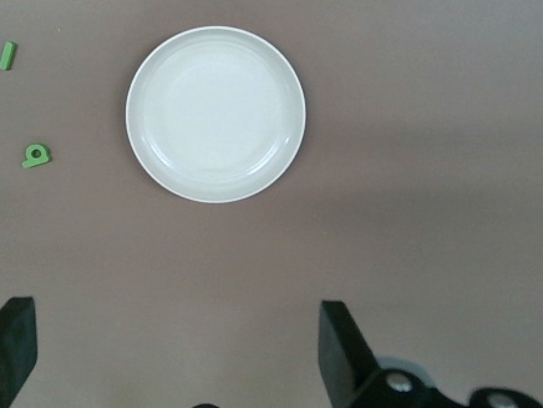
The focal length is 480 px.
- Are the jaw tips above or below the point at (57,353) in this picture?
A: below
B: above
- B
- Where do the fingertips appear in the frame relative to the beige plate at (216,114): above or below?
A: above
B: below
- B
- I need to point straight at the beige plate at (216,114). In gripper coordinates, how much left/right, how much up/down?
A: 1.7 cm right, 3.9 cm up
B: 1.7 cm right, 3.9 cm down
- A
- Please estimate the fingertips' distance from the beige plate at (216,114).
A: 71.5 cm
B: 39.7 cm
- B
